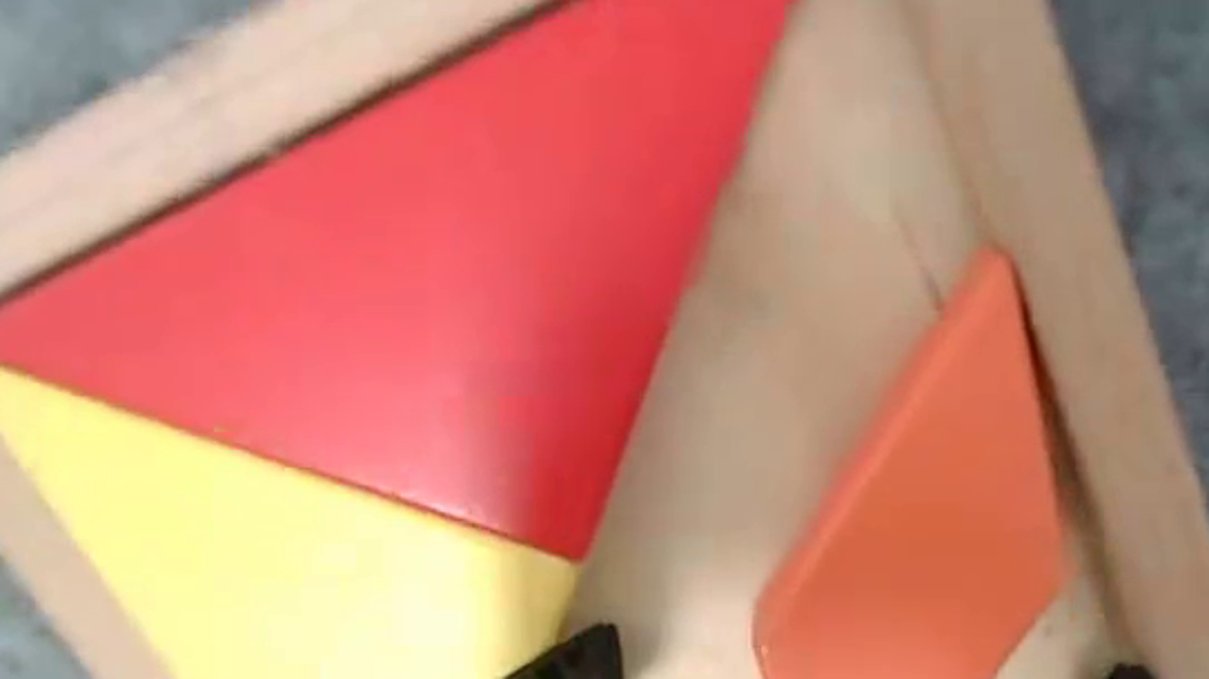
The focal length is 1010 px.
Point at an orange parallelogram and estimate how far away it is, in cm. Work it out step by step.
Pixel: (925, 559)
Opposite edges: (823, 505), (1021, 637)
Size in pixels = √((1021 - 823)² + (637 - 505)²) = 238 px
True size ≈ 2.6 cm
Depth = focal length × true size / size in pixels = 1010 × 2.6 / 238 = 11.0 cm
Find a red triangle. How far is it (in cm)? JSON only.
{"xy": [410, 303], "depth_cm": 10.9}
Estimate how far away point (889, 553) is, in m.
0.109
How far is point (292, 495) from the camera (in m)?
0.116
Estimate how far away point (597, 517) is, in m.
0.116
